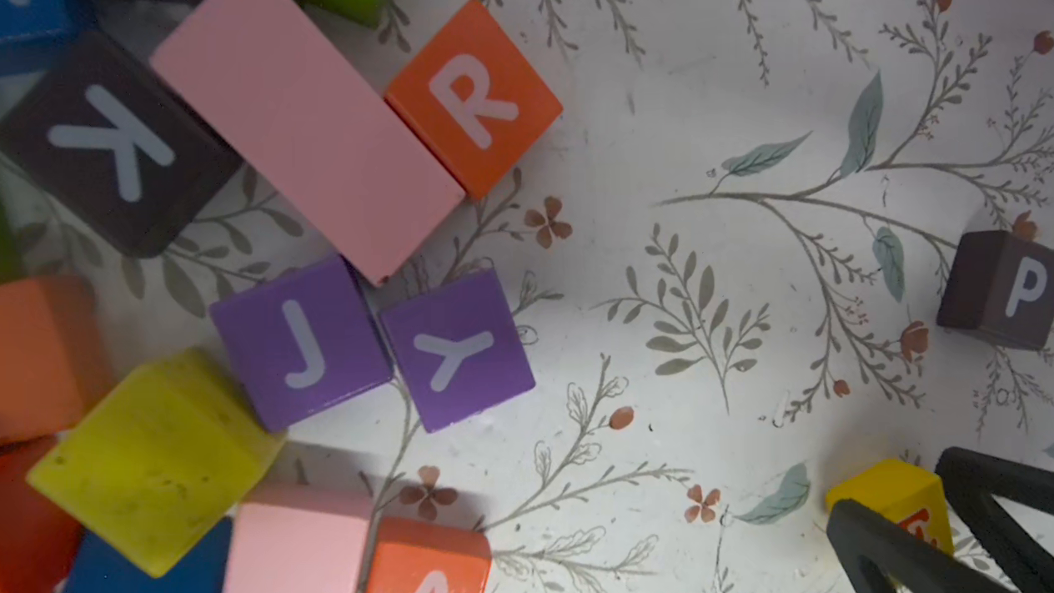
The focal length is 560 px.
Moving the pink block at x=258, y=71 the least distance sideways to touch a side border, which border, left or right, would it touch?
Left.
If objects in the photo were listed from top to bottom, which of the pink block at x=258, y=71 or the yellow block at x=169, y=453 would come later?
The yellow block.
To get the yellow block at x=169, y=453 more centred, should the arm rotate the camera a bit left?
Yes.
